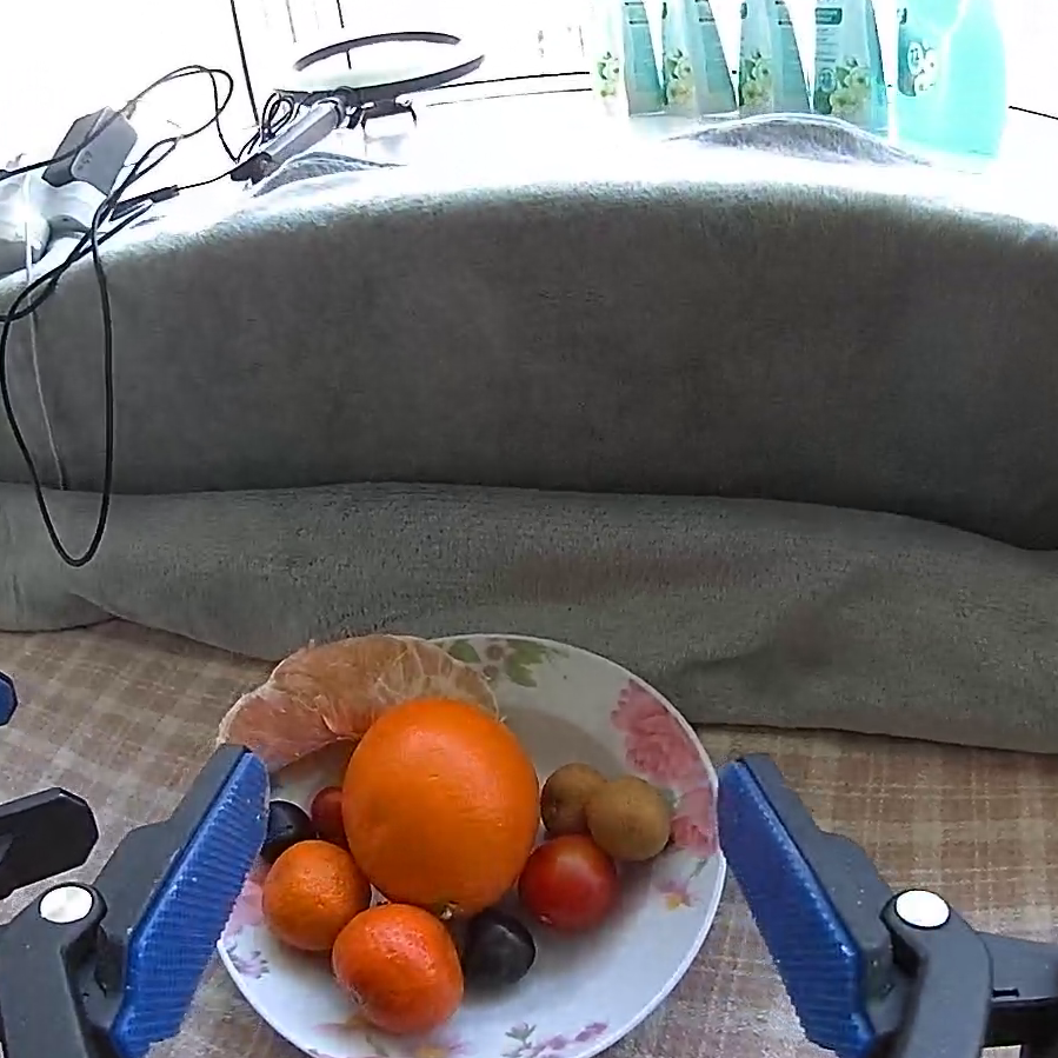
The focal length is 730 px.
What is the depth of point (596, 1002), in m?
0.185
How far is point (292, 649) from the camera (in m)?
0.339
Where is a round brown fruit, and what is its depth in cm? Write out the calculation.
Location: (630, 817)
Opposite edges: (597, 843), (663, 797)
Size in the image = sqrt((663 - 597)^2 + (843 - 797)^2) = 80 px
Real size ≈ 2.6 cm
Distance from the camera = focal length * real size / size in the image = 730 * 2.6 / 80 = 23.7 cm
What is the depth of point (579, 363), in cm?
26.4
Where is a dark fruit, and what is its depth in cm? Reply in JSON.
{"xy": [498, 950], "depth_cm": 20.6}
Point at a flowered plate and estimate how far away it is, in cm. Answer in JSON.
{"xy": [590, 987], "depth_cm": 19.3}
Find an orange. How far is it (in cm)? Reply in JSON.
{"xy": [439, 785], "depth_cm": 20.7}
